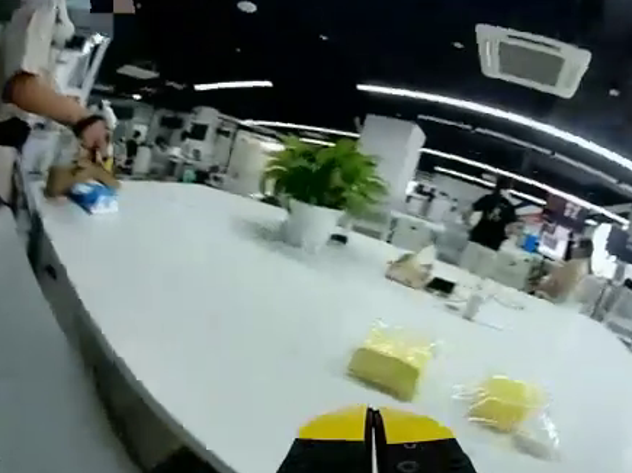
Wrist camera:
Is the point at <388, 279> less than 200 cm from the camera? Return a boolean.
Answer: true
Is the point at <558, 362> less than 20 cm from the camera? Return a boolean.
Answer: false
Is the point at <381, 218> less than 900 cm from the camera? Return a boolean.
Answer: true
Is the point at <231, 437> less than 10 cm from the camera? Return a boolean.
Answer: false
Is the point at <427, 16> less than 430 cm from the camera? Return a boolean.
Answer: true
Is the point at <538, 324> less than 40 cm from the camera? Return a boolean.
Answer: false
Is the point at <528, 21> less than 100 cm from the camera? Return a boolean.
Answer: false
